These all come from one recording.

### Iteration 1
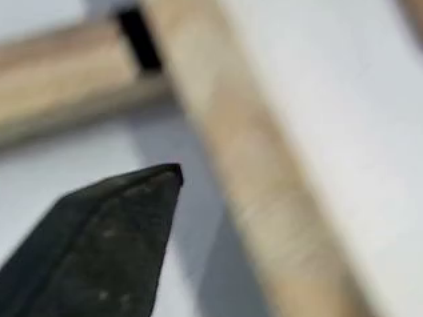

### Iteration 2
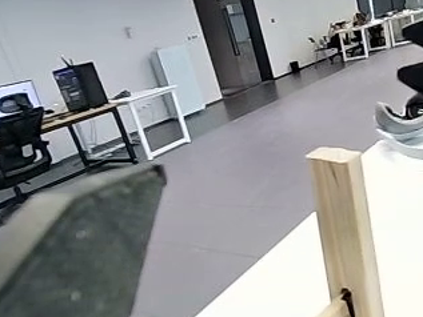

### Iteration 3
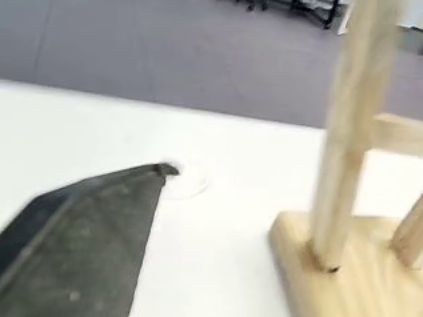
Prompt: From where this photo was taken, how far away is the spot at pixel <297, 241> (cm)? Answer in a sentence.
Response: I'd say 30.7 centimeters.

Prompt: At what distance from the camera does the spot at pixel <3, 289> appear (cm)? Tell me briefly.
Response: 5.7 centimeters or so.

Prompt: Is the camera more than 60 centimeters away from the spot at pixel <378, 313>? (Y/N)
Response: N

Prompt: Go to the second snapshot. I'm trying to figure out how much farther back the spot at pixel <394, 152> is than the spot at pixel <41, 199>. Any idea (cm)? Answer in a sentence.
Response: Depth difference is 64.3 centimeters.

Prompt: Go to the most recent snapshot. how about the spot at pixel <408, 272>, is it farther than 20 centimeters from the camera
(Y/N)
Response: Y

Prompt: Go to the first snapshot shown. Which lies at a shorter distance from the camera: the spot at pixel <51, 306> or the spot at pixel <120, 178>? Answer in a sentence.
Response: Pretty sure it's the spot at pixel <51, 306>.

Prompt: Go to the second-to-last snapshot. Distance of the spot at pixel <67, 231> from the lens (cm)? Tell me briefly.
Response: About 6.6 centimeters.

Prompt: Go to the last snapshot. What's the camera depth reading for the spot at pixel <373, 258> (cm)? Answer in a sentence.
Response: I'd say 31.7 centimeters.

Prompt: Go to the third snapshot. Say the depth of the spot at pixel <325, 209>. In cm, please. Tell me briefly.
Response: Approximately 26.7 centimeters.

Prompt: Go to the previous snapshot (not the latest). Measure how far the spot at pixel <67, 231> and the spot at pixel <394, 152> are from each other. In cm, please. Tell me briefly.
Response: About 74.6 centimeters apart.

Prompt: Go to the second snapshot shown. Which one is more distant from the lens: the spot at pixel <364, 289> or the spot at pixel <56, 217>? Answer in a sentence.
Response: The spot at pixel <364, 289> is the more distant one.

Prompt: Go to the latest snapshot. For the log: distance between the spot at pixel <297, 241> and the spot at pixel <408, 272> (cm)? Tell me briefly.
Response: ~10.3 centimeters

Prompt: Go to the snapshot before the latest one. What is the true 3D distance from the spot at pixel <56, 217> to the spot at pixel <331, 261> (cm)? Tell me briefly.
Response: 17.1 centimeters

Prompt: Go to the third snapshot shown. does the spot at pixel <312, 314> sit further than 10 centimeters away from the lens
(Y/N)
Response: Y

